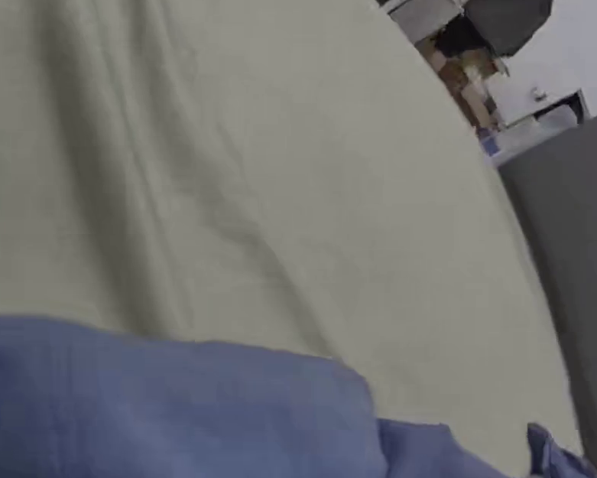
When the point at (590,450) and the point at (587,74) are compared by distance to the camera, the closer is the point at (590,450).
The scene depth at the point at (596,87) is 4.7 m.
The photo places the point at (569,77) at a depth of 4.9 m.
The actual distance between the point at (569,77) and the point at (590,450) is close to 5.7 m.
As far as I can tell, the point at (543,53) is 5.1 m from the camera.
